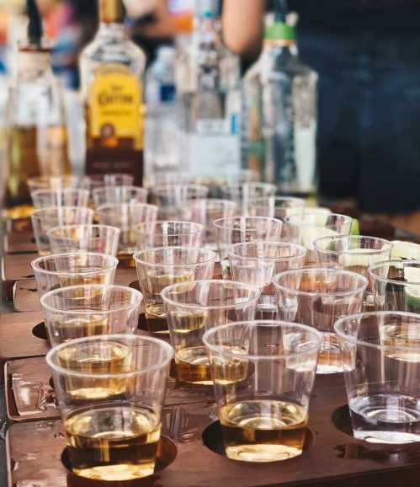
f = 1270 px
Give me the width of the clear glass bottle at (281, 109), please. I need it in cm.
The real-world width of the clear glass bottle at (281, 109) is close to 9 centimetres.
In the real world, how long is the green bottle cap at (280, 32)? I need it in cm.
The object referred to as the green bottle cap at (280, 32) is roughly 4 centimetres long.
